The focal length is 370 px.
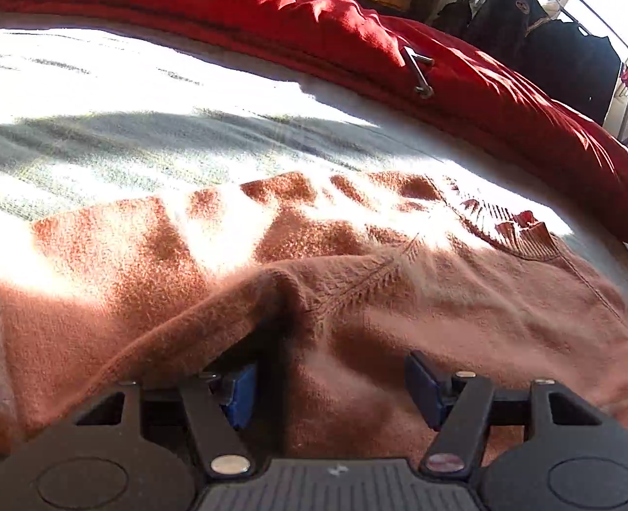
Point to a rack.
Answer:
(597,12)

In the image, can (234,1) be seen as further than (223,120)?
Yes

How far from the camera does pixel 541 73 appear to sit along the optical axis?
139.5 centimetres

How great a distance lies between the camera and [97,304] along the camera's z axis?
13.3cm

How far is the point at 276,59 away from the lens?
18.74 inches

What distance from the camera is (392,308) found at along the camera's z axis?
0.192 meters

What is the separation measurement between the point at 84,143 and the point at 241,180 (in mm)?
122

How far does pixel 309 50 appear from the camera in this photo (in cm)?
49.5

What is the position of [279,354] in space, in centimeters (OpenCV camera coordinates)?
(-1.4, 3.9, 13.8)

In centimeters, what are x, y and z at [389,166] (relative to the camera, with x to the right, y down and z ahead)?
(7.4, -8.9, 35.0)

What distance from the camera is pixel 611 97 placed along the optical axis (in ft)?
3.718

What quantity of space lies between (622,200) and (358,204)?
74.4 centimetres

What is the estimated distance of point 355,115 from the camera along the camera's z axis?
0.430 meters

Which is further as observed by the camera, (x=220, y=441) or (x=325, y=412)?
(x=325, y=412)

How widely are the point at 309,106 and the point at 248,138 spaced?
13.6 centimetres

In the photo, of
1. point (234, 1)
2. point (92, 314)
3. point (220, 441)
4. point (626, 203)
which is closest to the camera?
point (220, 441)

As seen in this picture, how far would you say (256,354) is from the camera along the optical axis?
136mm

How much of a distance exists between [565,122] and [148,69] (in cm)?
71.4
